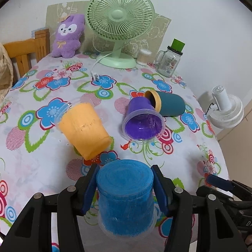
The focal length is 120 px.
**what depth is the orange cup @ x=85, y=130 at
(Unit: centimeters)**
approximately 15.8cm

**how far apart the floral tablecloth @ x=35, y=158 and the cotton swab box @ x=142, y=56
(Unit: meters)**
approximately 0.545m

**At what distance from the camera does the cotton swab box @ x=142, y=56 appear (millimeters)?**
approximately 478mm

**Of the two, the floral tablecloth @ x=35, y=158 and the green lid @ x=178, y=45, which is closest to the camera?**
the floral tablecloth

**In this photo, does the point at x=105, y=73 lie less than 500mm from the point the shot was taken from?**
yes

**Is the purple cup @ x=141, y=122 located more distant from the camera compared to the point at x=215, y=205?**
yes

